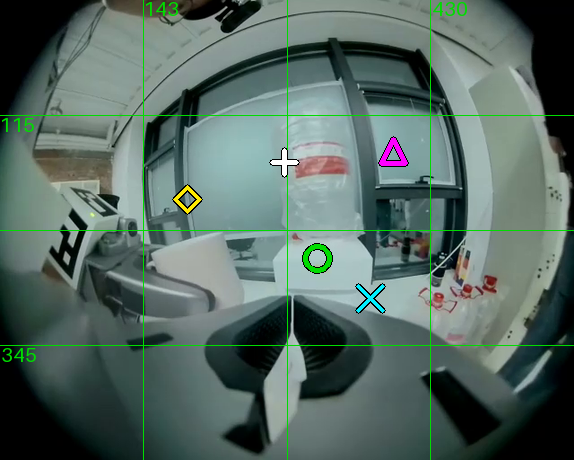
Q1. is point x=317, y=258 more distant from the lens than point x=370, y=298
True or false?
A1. false

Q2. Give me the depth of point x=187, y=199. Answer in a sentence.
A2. From the viewpoint of this photo, point x=187, y=199 is 46.4 inches away.

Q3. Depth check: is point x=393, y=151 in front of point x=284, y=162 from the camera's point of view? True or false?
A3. false

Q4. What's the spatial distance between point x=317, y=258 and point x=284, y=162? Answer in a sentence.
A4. From point x=317, y=258 to point x=284, y=162 it is 11.8 inches.

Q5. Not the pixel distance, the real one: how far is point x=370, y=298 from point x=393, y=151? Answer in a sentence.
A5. Point x=393, y=151 lies at a distance from point x=370, y=298 of about 39.9 inches.

